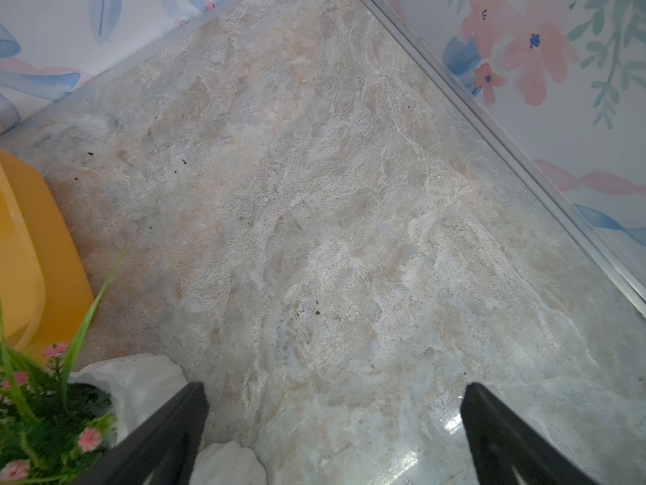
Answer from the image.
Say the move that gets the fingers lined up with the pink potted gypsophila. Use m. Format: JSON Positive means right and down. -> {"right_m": -0.184, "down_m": 0.080}
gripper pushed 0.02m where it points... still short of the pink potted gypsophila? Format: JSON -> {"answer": true}
